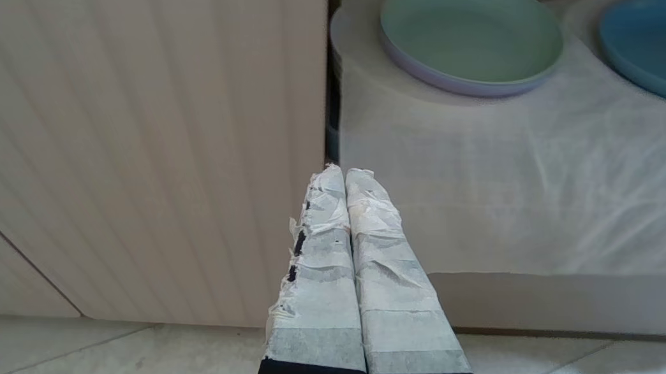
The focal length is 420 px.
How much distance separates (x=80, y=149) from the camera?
36.7cm

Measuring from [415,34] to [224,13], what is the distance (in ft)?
0.86

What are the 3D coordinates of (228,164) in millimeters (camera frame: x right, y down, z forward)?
(-97, -21, 382)

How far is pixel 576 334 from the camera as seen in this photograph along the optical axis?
70.8 centimetres

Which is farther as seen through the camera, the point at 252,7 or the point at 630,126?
the point at 630,126

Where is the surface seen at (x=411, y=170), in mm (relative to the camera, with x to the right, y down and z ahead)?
(77, -16, 418)

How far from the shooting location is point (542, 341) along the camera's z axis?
0.72 meters

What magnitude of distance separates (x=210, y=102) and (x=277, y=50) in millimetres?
73

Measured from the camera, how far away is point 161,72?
0.31m

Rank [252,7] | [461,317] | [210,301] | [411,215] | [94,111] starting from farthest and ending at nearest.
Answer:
[461,317] > [210,301] > [411,215] > [94,111] > [252,7]

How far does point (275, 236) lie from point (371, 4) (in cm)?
29.8

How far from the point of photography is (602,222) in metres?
0.46

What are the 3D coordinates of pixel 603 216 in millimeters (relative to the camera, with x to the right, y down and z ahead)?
(285, 31, 450)

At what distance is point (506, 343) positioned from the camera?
718 mm

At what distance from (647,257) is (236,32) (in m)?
0.51

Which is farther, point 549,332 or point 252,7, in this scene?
point 549,332

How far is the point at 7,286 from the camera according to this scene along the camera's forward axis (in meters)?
0.57

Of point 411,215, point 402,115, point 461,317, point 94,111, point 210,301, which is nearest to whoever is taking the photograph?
point 94,111

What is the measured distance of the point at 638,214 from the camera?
0.45 m

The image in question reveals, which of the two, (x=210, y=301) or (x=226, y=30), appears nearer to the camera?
(x=226, y=30)

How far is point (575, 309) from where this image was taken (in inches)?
25.19

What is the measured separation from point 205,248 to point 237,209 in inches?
3.63

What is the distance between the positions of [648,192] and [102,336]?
0.81 meters
